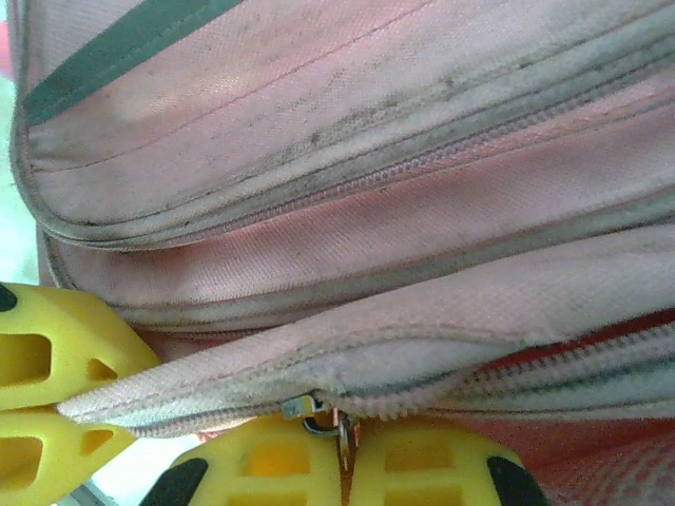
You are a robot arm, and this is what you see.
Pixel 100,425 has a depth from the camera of 8.6 cm.
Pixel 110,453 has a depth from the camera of 9.0 cm.
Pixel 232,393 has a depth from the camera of 7.4 cm.
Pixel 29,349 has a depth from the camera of 8.9 cm.
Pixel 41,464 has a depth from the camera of 8.3 cm.
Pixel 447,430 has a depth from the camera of 7.2 cm.
